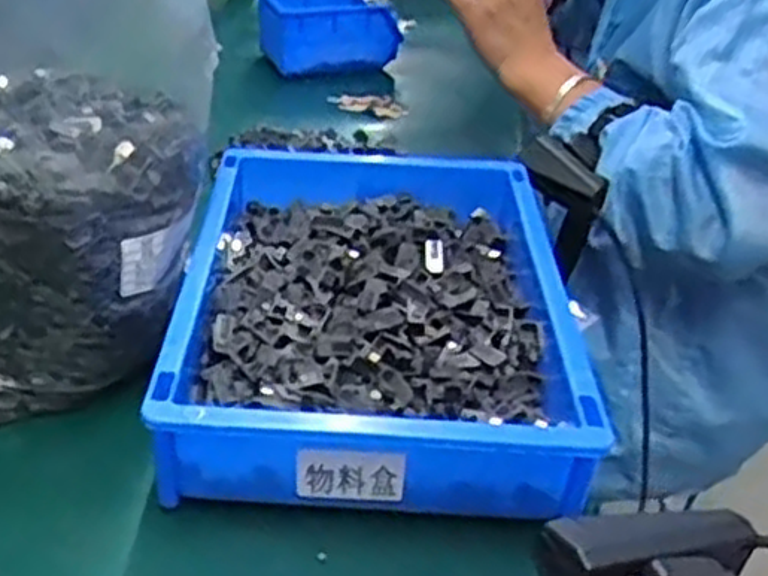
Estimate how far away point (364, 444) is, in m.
0.533
